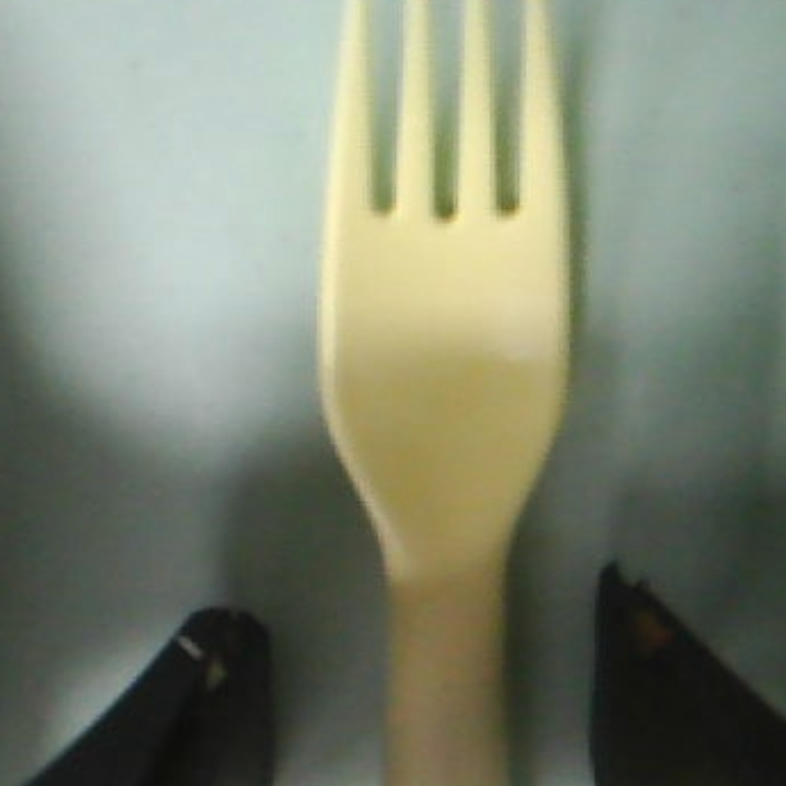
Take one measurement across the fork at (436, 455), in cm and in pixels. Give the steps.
Real size ≈ 2.1 cm
Edge pixels: (340, 455), (545, 455)
Size in pixels = 545 − 340 = 205 px
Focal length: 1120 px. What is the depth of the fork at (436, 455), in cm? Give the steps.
Distance = focal length × real size ÷ size in pixels = 1120 × 2.1 ÷ 205 = 11.5 cm
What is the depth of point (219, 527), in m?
0.13
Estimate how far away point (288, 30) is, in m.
0.11
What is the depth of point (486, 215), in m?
0.11
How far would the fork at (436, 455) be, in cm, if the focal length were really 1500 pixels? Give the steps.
Distance = focal length × real size ÷ size in pixels = 1500 × 2.1 ÷ 205 = 15.4 cm
